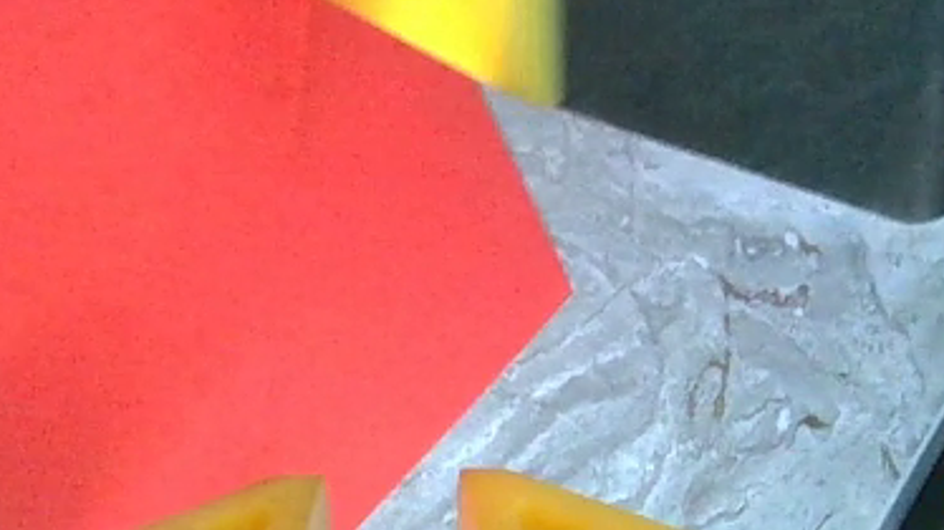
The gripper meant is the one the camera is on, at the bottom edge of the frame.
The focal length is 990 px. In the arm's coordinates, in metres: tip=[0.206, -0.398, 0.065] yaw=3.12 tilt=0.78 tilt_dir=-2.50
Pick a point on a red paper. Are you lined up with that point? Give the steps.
Red paper: at (145, 238)
Spot straight below the gripper: (181, 425)
Offset right in the picture ~ -0.007 m
Offset up in the picture ~ 0.024 m
Picture right, in the arm's axes = (cos(yaw), sin(yaw)) = (cos(3.12), sin(3.12)) = (-1.000, 0.022)
Picture up, in the arm's axes = (-sin(yaw), cos(yaw)) = (-0.022, -1.000)
Move = offset right * picture right + offset up * picture up = -0.007 * (-1.000, 0.022) + 0.024 * (-0.022, -1.000) = (0.006, -0.024) m
Target = tip + move = (0.206, -0.398) + (0.006, -0.024) = (0.212, -0.422) m
Distance to move = sqrt(0.006**2 + (-0.024)**2) = 0.025 m
Lined up (within 0.02 m)? 0.025 >= 0.02, so no
